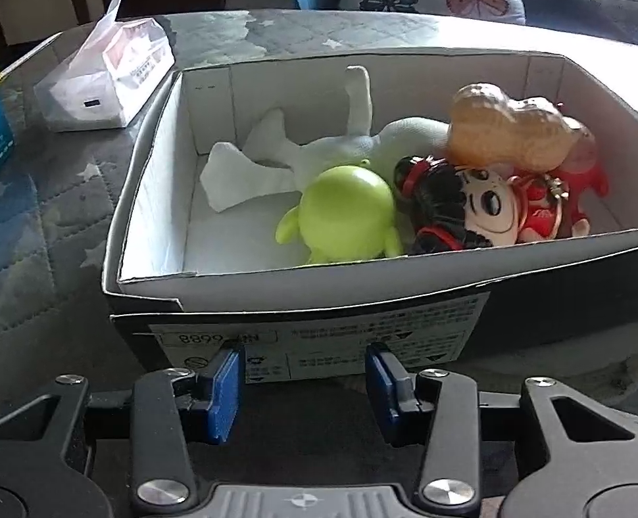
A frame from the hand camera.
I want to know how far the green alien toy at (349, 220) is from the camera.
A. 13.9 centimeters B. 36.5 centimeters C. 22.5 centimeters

C

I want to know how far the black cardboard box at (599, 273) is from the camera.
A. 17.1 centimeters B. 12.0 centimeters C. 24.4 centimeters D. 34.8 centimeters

A

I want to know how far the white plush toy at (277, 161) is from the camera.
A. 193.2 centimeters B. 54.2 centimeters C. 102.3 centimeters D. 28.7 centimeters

D

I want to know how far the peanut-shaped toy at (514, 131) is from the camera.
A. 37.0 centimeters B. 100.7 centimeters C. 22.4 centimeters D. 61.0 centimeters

C

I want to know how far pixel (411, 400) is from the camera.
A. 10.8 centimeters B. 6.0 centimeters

A

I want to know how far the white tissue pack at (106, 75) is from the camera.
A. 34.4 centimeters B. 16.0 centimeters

A

